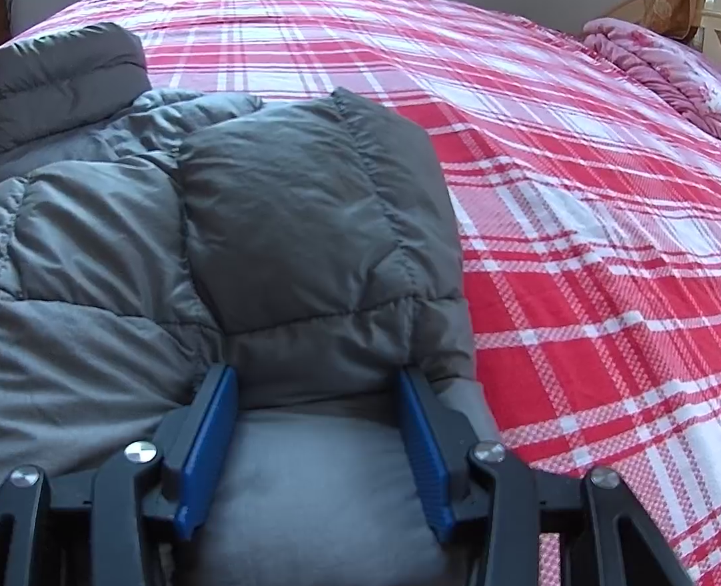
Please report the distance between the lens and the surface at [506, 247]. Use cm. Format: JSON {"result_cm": 19.6}
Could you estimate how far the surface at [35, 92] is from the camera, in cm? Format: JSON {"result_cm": 16.0}
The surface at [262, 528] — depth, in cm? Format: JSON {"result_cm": 8.2}
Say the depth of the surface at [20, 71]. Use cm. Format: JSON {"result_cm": 15.2}
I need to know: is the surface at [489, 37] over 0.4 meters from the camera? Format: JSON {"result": true}
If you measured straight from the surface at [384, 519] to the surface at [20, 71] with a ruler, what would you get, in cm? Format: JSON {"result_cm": 28.5}
